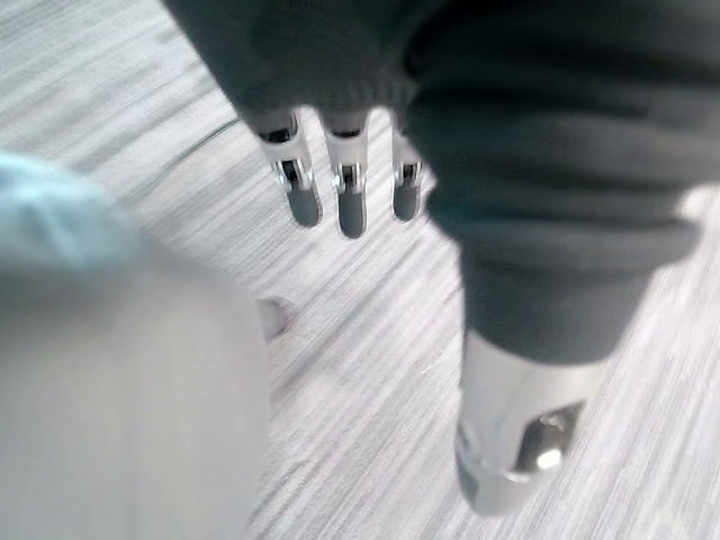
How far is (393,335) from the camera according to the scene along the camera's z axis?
59.0 cm

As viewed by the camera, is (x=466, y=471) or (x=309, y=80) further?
(x=466, y=471)

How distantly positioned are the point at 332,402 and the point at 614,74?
1.803 feet

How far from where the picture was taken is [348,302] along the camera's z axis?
1.847 feet

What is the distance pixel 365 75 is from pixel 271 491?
0.57 metres

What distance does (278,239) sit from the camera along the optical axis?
0.53 m

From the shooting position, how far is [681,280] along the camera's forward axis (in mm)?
1037

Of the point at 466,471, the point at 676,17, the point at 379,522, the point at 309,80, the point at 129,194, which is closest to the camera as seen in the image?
the point at 676,17

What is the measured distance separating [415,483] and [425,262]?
0.39 metres

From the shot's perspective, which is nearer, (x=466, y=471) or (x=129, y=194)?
(x=466, y=471)

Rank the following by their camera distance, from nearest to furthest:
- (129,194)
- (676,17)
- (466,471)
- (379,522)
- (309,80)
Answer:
(676,17) → (309,80) → (466,471) → (129,194) → (379,522)

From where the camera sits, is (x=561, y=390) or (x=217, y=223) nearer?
(x=561, y=390)

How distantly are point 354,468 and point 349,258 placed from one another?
1.113 feet

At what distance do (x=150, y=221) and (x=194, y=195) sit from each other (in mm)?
67

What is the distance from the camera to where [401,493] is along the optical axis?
1.862ft

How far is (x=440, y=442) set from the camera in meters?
0.61

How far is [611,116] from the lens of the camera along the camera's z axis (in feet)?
0.13

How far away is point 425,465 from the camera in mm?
591

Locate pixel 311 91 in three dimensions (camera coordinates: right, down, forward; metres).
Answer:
(-0.011, -0.035, 0.065)

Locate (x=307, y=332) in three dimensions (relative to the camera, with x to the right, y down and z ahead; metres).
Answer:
(-0.097, 0.085, 0.531)

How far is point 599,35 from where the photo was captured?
0.117ft

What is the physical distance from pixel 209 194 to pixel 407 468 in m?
0.54

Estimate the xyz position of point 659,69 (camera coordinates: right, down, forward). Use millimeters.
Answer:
(32, -23, 37)
